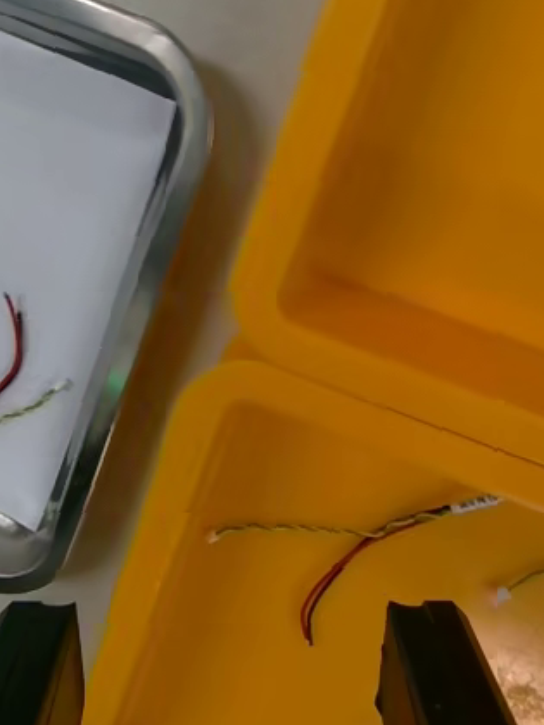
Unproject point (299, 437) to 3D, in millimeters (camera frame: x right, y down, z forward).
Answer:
(12, 32, 301)

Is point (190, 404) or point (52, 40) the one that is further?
point (52, 40)

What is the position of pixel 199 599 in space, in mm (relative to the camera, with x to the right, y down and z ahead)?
(-35, 112, 334)

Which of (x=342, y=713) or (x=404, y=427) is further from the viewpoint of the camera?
(x=342, y=713)

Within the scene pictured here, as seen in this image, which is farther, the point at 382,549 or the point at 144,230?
the point at 382,549

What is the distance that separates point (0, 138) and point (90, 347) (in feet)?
0.316

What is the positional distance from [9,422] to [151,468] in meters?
0.070

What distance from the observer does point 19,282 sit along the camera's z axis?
11.45 inches

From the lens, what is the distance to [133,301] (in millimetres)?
257

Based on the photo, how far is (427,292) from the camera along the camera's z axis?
271 mm

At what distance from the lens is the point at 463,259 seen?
0.871 ft

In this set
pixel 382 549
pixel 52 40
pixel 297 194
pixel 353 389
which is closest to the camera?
pixel 297 194

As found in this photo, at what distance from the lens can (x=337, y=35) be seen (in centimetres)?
18.3

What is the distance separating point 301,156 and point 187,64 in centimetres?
6.2

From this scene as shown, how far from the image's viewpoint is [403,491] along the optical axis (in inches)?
11.87

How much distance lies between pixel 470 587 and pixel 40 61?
11.31 inches

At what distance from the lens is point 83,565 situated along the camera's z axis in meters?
0.342

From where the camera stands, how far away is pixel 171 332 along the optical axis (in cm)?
29.3

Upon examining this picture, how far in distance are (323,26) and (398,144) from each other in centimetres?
7.9

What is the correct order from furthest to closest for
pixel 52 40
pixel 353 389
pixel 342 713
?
pixel 342 713 > pixel 52 40 > pixel 353 389

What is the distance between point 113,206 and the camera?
27.4cm

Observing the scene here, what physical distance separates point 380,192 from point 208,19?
0.308ft

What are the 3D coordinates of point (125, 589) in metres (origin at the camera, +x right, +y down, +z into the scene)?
(-0.054, 0.083, 0.257)
